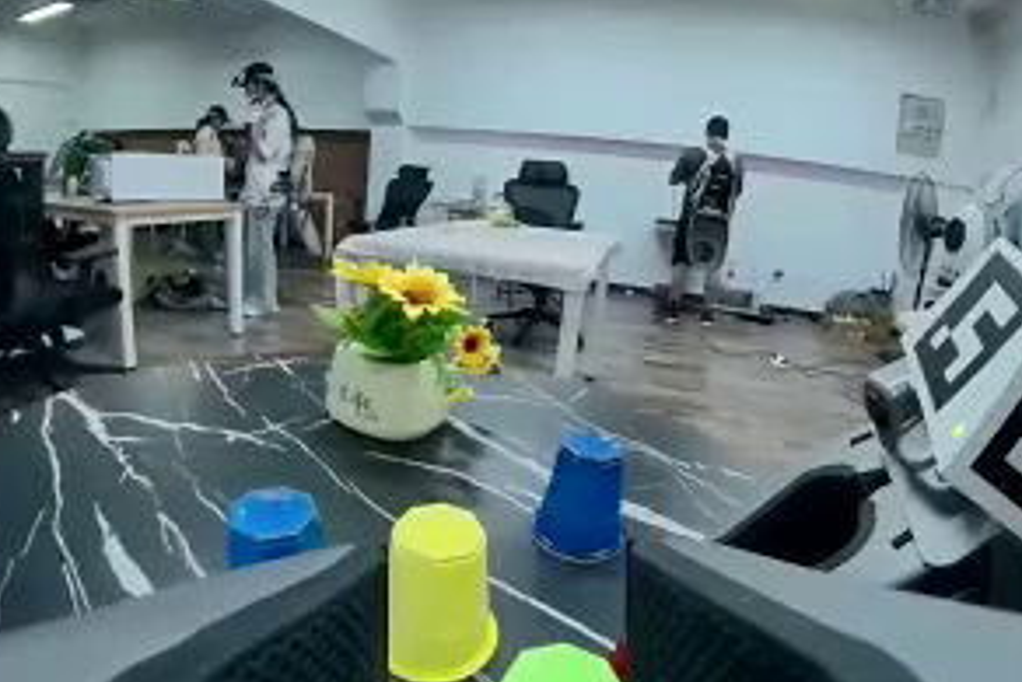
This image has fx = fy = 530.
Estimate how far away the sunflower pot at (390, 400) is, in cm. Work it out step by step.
True span ≈ 12.0 cm
Edge pixels: (331, 381), (446, 410)
Apparent span = √((446 − 331)² + (410 − 381)²) = 119 px
Depth = focal length × true span / apparent span = 530 × 12.0 / 119 = 53.4 cm
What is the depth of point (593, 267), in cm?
160.1
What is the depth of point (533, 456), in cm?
50.6
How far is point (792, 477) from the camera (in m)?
0.229
